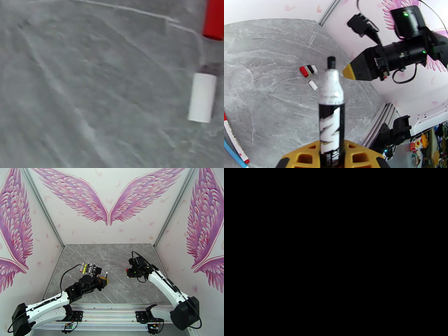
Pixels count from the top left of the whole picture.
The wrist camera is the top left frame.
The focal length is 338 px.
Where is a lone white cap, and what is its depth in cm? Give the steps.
Pixel: (203, 97)
Endpoints: (199, 122), (205, 73)
Span in the image = √((205 − 199)² + (122 − 73)²) = 49 px
Real span ≈ 3.2 cm
Depth = focal length × real span ÷ span in the image = 338 × 3.2 ÷ 49 = 22.1 cm
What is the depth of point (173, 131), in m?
0.227
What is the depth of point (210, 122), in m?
0.220
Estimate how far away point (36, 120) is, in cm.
25.6
